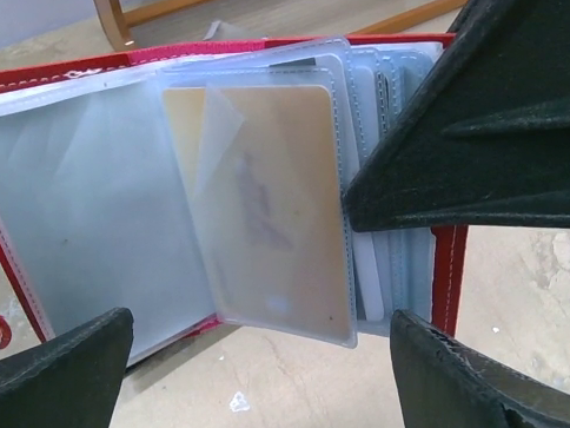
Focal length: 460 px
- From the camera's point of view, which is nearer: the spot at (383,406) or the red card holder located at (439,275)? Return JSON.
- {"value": "red card holder located at (439,275)"}
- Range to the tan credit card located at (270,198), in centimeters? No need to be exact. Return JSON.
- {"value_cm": 14}
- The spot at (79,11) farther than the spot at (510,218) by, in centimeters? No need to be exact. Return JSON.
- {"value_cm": 50}
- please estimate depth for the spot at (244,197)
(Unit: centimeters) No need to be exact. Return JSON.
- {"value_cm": 14}
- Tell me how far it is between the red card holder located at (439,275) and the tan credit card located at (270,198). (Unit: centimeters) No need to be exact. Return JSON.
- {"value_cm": 6}
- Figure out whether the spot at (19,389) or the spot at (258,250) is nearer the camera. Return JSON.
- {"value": "spot at (19,389)"}
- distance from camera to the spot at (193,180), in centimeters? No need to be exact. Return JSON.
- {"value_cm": 14}
